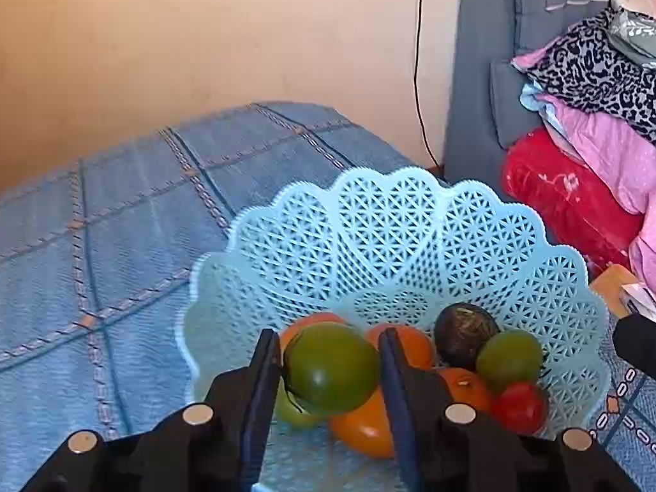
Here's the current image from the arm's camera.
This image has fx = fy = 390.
Question: Measure the straight-line distance from the blue checked tablecloth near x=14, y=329 to the green fruit near x=330, y=365. Roughly is fine.
Answer: About 268 millimetres.

Question: the green fruit broader than 40 millimetres
Answer: No.

Question: For this image, determine the depth of the light blue lattice basket. Roughly is fine.
Answer: About 263 millimetres.

Question: Can you tell how far the green fruit is from the camera? Roughly is fine.
Answer: About 103 millimetres.

Question: Tell me the distance from the viewpoint to the blue checked tablecloth. Roughly is fine.
Answer: About 221 millimetres.

